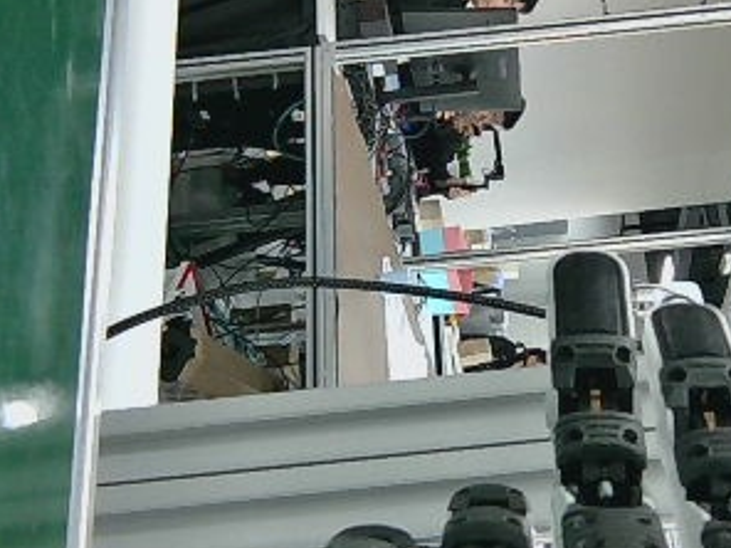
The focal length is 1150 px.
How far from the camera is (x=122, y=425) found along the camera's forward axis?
45.8 cm

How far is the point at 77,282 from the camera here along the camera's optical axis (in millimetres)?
322

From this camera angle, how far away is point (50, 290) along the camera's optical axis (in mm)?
301

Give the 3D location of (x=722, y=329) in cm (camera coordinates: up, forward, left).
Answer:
(-1.2, 23.6, -7.5)

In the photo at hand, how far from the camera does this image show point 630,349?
217 mm

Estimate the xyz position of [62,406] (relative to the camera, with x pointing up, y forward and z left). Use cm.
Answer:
(-3.4, 30.3, 7.7)

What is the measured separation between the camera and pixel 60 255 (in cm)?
31.0

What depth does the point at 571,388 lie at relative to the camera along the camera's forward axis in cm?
21.1

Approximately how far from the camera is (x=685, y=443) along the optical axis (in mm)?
205

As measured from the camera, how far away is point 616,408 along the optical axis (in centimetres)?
20.7

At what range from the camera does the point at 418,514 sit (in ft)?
1.402
